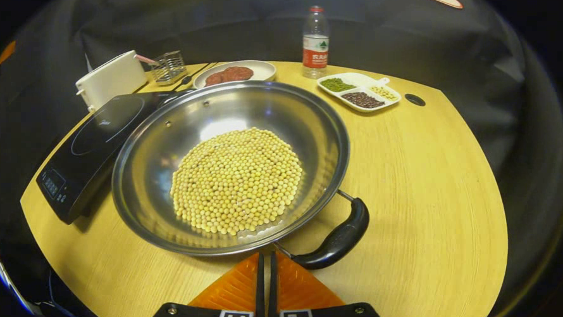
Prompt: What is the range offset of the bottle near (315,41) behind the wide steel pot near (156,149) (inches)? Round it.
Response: 6 inches

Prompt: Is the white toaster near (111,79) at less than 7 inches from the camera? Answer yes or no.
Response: no

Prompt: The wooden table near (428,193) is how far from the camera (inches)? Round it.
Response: 9 inches

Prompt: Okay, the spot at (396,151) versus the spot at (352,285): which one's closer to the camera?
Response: the spot at (352,285)

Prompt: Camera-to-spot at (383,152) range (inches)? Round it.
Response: 11 inches

